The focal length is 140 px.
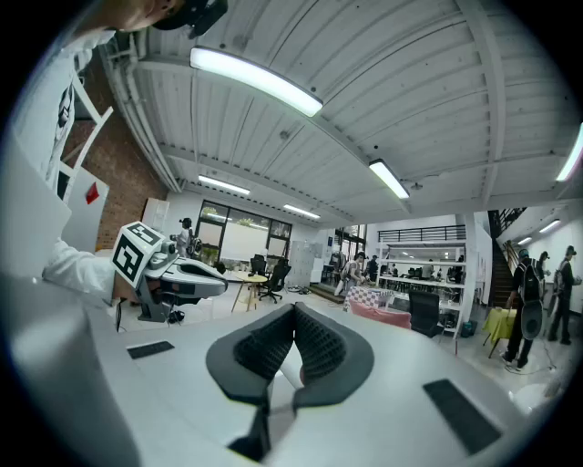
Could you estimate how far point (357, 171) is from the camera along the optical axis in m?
2.49

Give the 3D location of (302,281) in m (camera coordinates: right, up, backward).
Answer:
(0.333, -1.885, -5.620)

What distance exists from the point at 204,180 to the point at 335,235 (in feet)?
18.70

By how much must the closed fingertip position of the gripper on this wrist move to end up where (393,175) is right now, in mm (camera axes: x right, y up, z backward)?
(1511, 984, -1657)

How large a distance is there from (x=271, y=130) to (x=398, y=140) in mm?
1945

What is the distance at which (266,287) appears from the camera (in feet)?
12.43

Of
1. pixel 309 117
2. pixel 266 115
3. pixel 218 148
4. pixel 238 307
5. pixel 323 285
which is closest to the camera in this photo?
pixel 309 117

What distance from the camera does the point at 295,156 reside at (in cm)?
239.5

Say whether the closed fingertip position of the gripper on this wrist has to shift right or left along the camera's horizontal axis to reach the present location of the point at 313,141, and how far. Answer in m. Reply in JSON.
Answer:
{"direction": "right", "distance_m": 0.312}

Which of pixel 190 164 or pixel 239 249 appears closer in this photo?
pixel 190 164

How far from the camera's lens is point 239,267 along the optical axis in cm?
514.4

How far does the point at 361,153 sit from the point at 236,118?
199.8cm

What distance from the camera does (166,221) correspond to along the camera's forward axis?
12.198 ft

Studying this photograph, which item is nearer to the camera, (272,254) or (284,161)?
(284,161)

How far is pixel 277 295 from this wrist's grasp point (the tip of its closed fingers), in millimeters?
4219

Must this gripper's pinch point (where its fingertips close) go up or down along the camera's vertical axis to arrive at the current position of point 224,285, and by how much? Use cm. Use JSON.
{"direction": "down", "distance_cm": 2.9}

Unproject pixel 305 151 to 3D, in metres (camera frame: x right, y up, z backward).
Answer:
(0.190, 1.501, -2.236)

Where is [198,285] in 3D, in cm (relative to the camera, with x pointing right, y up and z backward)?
(-14.8, -7.4, -18.0)

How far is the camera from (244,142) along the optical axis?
7.054ft

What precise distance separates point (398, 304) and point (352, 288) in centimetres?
214.2

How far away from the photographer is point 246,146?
225.0 centimetres

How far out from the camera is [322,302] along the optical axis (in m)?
4.09

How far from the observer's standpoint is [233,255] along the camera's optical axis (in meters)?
5.07

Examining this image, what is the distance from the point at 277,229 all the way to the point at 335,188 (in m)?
3.27

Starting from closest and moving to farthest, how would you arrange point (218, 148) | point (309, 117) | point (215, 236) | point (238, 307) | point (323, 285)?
point (309, 117), point (218, 148), point (238, 307), point (215, 236), point (323, 285)

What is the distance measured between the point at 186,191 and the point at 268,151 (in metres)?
3.82
